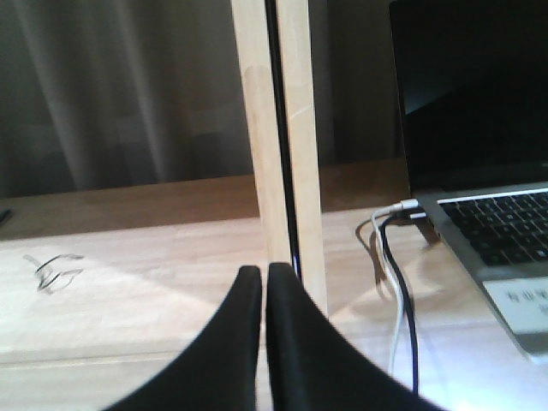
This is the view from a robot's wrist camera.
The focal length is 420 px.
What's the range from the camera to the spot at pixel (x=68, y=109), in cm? 65.0 centimetres
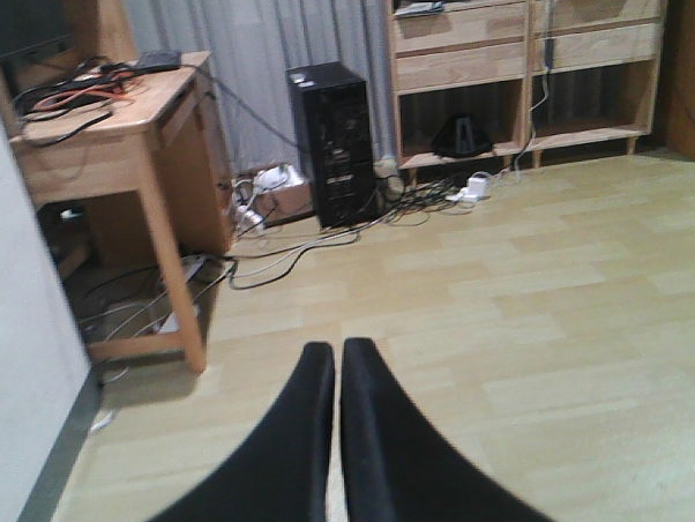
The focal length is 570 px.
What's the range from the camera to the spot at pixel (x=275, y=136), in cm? 290.6 centimetres
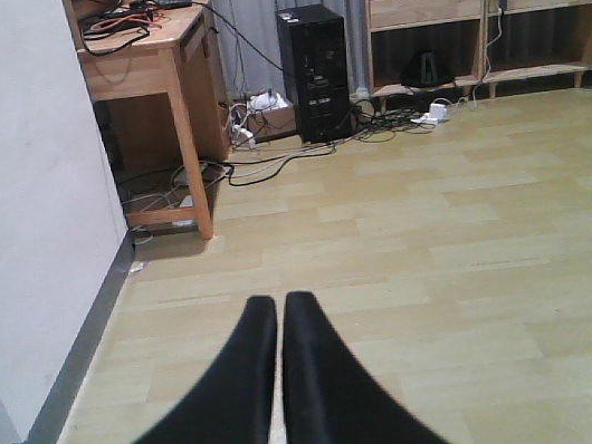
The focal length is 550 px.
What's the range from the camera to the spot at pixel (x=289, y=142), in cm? 282.3 centimetres
